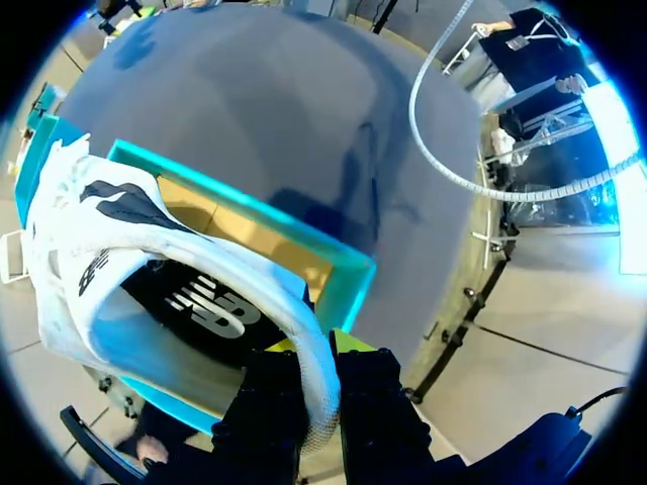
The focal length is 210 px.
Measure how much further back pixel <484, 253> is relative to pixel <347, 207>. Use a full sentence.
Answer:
From the camera, pixel <484, 253> is more distant than pixel <347, 207> by 98.2 cm.
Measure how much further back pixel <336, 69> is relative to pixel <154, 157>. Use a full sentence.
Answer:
From the camera, pixel <336, 69> is more distant than pixel <154, 157> by 18.4 cm.
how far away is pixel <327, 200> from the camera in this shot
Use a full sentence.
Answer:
Pixel <327, 200> appears at a camera distance of 34.4 cm.
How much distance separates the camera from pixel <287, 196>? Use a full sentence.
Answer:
Along the camera's viewing axis, pixel <287, 196> is 33.3 cm out.
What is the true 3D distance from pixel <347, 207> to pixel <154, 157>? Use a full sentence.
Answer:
Between pixel <347, 207> and pixel <154, 157>, the distance is 29.4 cm.
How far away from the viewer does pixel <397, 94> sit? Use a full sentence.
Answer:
Seen from the camera, pixel <397, 94> lies at a depth of 37.5 cm.
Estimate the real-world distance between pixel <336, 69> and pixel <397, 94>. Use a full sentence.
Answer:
Pixel <336, 69> and pixel <397, 94> are 15.1 cm apart.
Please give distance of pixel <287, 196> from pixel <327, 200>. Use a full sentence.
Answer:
The distance from pixel <287, 196> to pixel <327, 200> is 6.4 cm.
